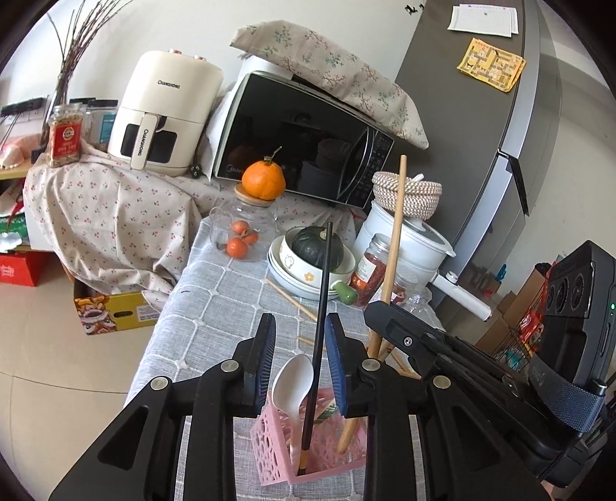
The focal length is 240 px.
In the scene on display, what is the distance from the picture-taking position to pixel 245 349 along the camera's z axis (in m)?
0.087

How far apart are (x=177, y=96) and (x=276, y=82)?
0.219 meters

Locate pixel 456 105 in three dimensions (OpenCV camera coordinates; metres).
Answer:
(0.548, -0.545, 0.558)

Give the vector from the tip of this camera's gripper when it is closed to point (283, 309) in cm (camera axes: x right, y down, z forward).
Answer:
(-3.0, 5.0, 26.8)

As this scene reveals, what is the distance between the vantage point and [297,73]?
0.372 metres

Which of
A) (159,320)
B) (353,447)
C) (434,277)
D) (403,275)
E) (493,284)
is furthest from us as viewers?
(493,284)

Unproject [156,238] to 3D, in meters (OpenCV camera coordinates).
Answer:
(-0.346, -0.051, 0.486)

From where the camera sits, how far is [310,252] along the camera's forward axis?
422 mm

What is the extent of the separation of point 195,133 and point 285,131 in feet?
0.723

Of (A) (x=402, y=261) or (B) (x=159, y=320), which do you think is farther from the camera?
(A) (x=402, y=261)

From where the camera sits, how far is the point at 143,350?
50.5cm

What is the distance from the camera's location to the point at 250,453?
181 mm

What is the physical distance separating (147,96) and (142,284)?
45.2cm

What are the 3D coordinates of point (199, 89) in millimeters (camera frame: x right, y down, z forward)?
(-231, -387, 395)

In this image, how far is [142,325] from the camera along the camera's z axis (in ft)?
1.796

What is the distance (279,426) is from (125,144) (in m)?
0.586

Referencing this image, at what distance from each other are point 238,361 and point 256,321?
0.282 metres

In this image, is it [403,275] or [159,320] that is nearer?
[159,320]

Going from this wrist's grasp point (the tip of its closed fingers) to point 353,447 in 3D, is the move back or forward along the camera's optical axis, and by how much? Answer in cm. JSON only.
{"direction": "forward", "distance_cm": 2.4}

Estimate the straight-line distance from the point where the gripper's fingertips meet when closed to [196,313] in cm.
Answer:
24.1

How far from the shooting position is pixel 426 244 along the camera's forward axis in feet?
1.483

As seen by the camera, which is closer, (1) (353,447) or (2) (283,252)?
(1) (353,447)

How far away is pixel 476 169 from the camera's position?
0.545m

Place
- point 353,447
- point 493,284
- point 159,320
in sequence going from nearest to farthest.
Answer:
point 353,447
point 159,320
point 493,284

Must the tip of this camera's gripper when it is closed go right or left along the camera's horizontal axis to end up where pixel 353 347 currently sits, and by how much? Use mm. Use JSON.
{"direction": "right", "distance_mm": 21}

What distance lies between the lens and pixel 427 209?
47.6 centimetres

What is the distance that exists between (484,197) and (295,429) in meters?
0.745
